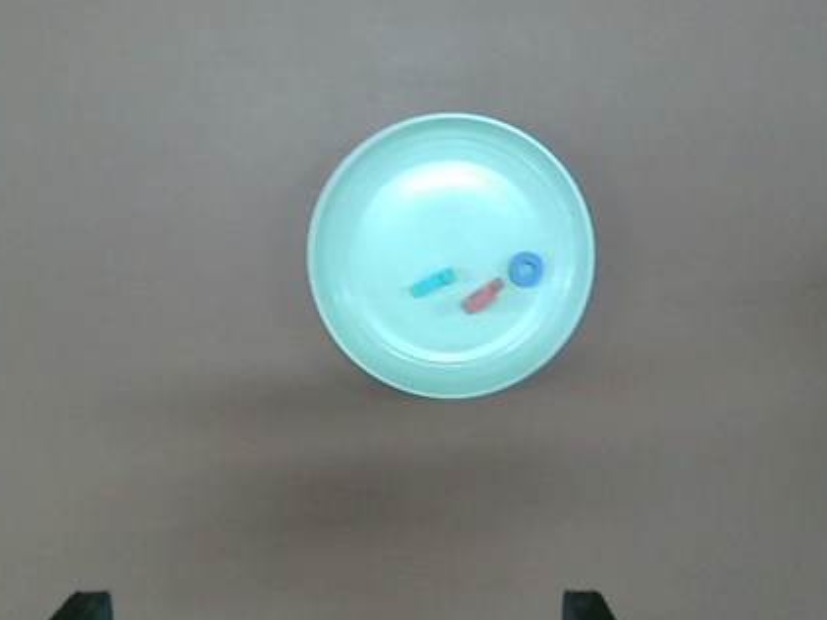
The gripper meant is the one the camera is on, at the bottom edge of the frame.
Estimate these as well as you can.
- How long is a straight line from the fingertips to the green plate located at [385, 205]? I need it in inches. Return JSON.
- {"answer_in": 15.9}
